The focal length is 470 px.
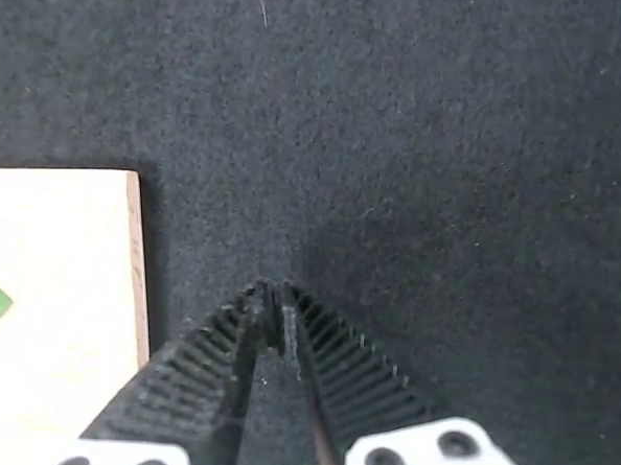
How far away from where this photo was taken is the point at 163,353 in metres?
0.099

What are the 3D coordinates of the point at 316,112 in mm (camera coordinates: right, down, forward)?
(2, -32, 128)

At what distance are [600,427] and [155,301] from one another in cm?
13.7

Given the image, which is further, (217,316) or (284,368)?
(284,368)

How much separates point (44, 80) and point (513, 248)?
13.6 centimetres

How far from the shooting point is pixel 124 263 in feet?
0.440

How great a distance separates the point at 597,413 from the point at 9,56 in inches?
7.65

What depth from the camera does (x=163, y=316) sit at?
0.457 ft

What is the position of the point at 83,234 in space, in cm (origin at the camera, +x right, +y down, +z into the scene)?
(-6.3, 0.1, 13.3)

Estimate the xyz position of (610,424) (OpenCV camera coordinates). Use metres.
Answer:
(0.089, 0.057, 0.141)

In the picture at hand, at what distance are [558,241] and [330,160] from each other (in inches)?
2.65

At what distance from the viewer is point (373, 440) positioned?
7.7 centimetres

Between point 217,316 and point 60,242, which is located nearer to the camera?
point 217,316

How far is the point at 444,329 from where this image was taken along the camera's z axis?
137mm

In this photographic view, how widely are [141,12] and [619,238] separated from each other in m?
0.143

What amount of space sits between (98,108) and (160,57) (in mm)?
22

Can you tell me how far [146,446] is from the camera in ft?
0.248

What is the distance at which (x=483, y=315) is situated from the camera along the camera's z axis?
0.447ft

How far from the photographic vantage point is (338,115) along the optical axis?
0.128 meters

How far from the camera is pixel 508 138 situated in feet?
0.420
